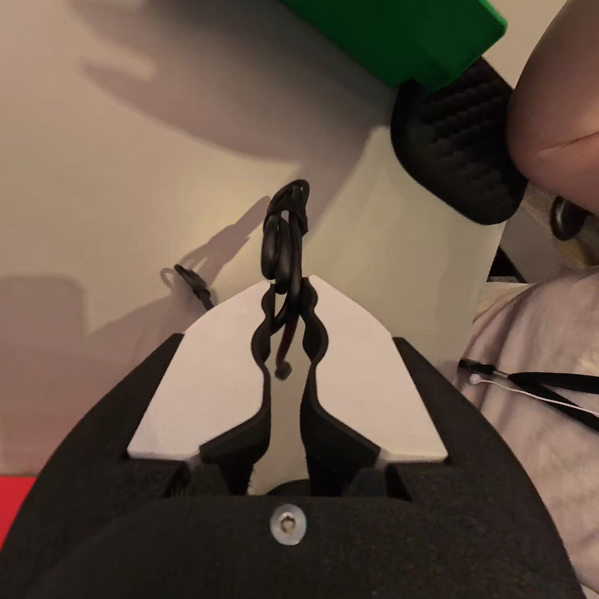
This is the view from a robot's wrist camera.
Compute the depth of the green bin at (363, 2) in camera coordinates. Answer in cm. Round it. Number only.
21
please estimate depth for the pale table at (80, 172)
Answer in cm. Round it. Number only.
19
please estimate depth for the point at (261, 12)
Answer in cm. Round it. Number only.
23
Based on this photo, what's the distance between the point at (112, 539) and the point at (202, 307) (cm)? Round it. Number only.
20
Where along the depth axis is the point at (112, 539), counting from the camera (cm)? Round it. Number only.
5
